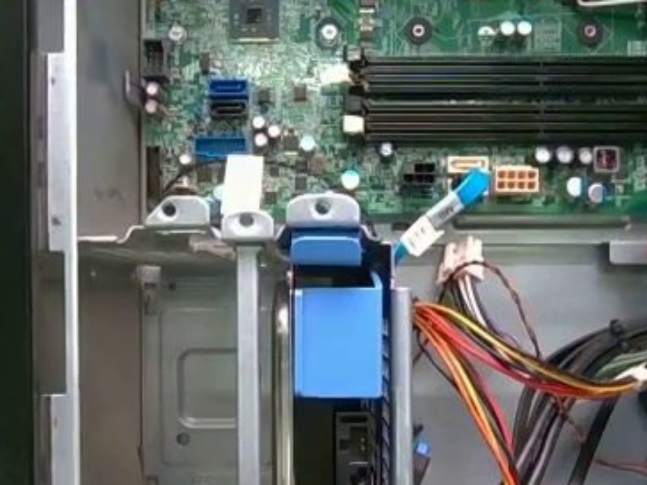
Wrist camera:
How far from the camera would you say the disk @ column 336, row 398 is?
17.0 cm
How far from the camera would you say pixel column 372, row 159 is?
31.1 cm
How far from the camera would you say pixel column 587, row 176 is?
31.0 cm
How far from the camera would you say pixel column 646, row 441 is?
32.0 cm
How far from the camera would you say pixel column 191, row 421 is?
31.8 cm
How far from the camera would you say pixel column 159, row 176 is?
31.0 cm
